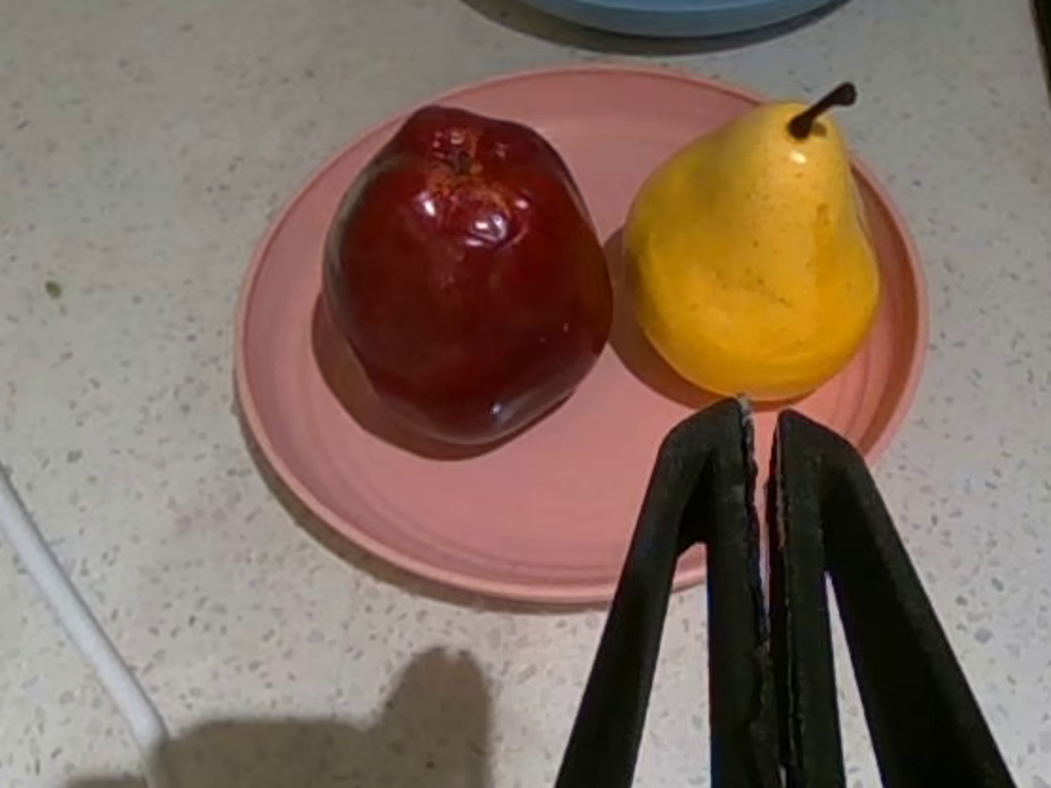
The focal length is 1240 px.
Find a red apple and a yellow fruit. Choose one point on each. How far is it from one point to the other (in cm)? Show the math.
Red apple: pixel (465, 256), depth ≈ 28.9 cm
Yellow fruit: pixel (743, 237), depth ≈ 30.8 cm
Difference across the image ≈ 6.7 cm
Depth difference = 30.8 - 28.9 = 1.9 cm
Distance = sqrt(difference across the image^2 + depth difference^2) = sqrt(6.7^2 + 1.9^2) = 7.0 cm
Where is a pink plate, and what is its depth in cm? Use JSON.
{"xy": [509, 520], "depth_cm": 33.9}
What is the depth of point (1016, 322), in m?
0.39
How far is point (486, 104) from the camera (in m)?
0.41
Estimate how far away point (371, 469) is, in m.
0.34
